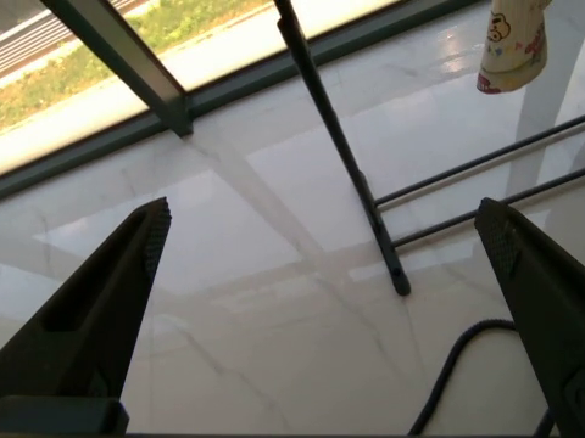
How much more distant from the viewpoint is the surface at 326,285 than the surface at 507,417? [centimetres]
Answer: 20.6
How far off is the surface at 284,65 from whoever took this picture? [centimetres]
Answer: 101.7
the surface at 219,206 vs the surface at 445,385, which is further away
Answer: surface at 219,206
